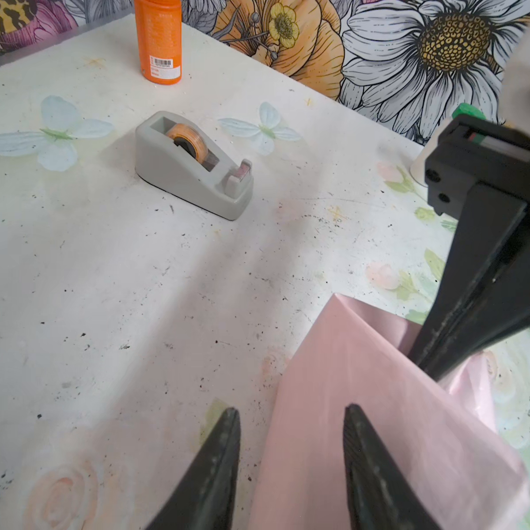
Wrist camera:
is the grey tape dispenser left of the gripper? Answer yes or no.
Yes.
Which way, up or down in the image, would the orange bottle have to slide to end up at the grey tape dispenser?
down
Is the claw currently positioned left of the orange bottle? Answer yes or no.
No.
